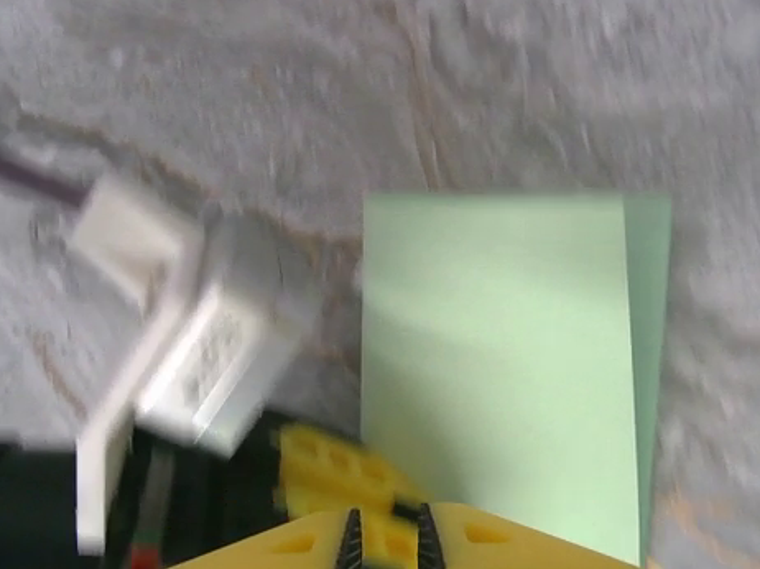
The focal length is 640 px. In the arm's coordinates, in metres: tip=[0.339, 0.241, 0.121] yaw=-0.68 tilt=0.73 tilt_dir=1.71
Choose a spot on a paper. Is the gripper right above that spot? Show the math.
Paper: at (505, 375)
Where the gripper would land: (595, 424)
Offset right in the picture ≈ -0.026 m
Offset up in the picture ≈ 0.013 m
Picture right, in the arm's axes = (cos(yaw), sin(yaw)) = (cos(-0.68), sin(-0.68)) = (0.778, -0.629)
Picture up, in the arm's axes = (-sin(yaw), cos(yaw)) = (0.629, 0.778)
Move = offset right × picture right + offset up × picture up = -0.026 × (0.778, -0.629) + 0.013 × (0.629, 0.778) = (-0.012, 0.026) m
New position = tip + move = (0.339, 0.241) + (-0.012, 0.026) = (0.327, 0.267) m
Length of the move = √((-0.012)² + 0.026²) = 0.029 m
Lined up (within 0.02 m)? 0.029 ≥ 0.02, so no
